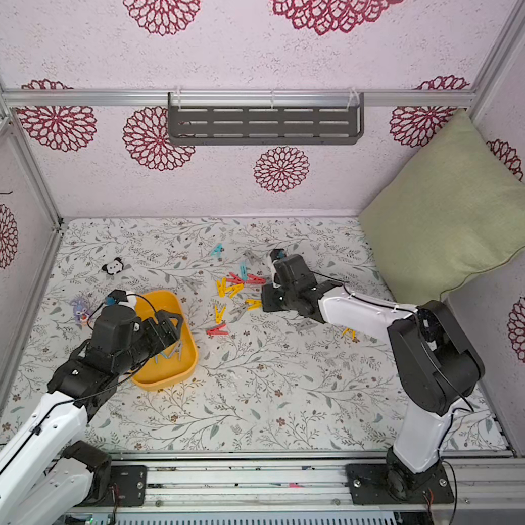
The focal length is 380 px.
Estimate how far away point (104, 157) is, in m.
1.107
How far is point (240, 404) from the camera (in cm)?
86.4
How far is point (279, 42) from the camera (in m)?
0.869
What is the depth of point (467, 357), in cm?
51.3
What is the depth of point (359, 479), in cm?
75.9
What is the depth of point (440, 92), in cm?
96.7
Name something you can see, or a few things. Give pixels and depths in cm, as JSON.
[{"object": "yellow clothespin pair", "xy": [223, 289], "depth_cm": 105.1}, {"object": "black white plush toy", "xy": [112, 268], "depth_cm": 108.9}, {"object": "green pillow", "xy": [458, 209], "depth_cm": 86.5}]
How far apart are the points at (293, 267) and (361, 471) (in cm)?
44.0
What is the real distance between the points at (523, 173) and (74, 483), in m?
1.093
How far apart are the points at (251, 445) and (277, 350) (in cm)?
23.3
